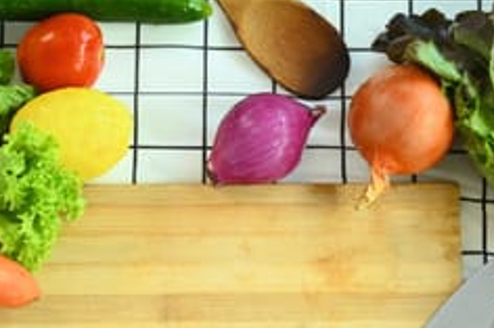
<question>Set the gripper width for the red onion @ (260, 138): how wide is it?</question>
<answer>around 6 centimeters</answer>
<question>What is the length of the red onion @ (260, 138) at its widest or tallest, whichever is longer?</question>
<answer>around 10 centimeters</answer>
